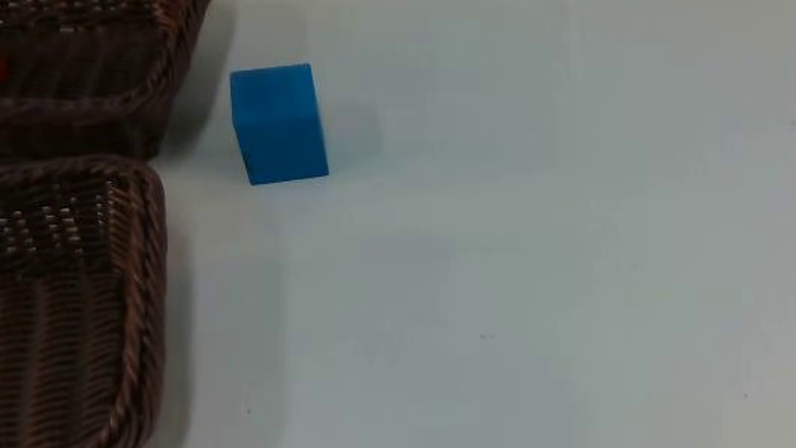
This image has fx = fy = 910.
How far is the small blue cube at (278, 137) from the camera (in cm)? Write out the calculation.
Actual size ≈ 6.7 cm
Opposite edges: (269, 68), (285, 180)
Apparent size = √((285 - 269)² + (180 - 68)²) = 113 px
Depth = focal length × actual size / apparent size = 910 × 6.7 / 113 = 54.0 cm
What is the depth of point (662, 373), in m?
0.468
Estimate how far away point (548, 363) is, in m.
0.473
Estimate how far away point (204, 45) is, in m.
0.657
